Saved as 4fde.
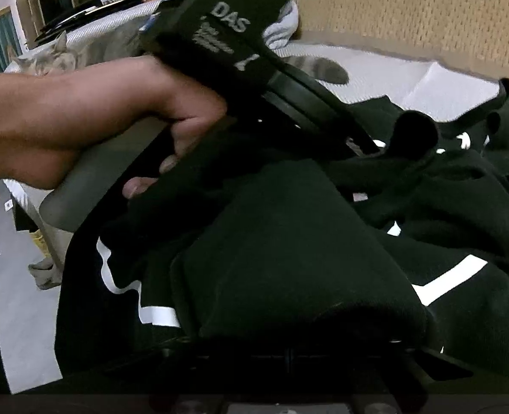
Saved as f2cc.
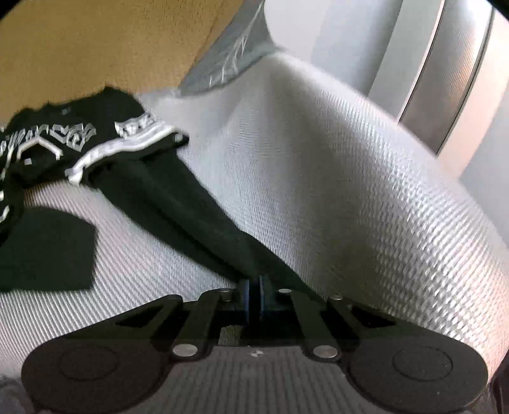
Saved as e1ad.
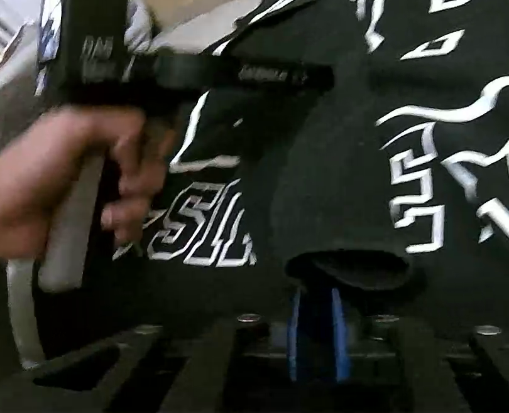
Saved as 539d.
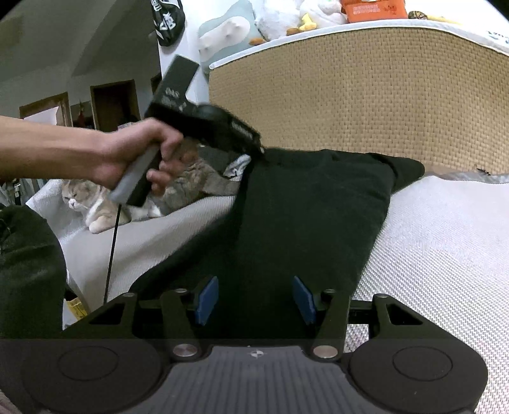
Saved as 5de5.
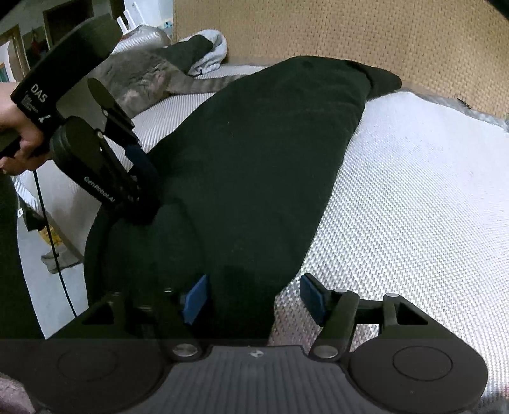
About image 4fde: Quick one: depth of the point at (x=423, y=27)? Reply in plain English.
The point at (x=423, y=27) sits about 48.4 cm away.
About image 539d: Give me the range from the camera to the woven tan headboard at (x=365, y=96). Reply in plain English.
Roughly 50.5 cm from the viewpoint.
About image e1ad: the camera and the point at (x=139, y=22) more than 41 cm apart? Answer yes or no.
Yes.
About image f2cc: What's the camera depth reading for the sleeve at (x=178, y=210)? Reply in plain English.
It's roughly 23.7 cm from the lens.
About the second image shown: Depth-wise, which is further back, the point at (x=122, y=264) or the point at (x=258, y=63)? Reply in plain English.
I'd go with the point at (x=258, y=63).
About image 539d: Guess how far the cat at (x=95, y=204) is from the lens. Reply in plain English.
About 45.5 cm from the camera.
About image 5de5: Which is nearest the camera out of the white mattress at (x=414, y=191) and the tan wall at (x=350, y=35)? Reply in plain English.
The white mattress, I think.
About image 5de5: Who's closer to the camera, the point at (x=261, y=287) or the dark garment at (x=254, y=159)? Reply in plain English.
The point at (x=261, y=287) is the nearer one.
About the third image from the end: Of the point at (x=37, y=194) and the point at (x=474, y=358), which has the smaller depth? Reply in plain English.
It looks like the point at (x=474, y=358) is nearer.
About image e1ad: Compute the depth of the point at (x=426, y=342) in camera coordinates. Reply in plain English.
I'd say 8.5 cm.
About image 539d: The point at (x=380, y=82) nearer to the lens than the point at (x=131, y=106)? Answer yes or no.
Yes.
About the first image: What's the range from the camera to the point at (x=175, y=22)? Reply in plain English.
That's 11.9 cm.
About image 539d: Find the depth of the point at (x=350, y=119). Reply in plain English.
It's roughly 54.8 cm from the lens.
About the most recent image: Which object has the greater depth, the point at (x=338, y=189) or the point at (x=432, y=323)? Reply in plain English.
The point at (x=338, y=189), it's more distant.
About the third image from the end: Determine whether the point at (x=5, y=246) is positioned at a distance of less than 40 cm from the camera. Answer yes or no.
Yes.
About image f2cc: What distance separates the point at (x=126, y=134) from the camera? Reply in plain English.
Somewhere near 35.3 cm.
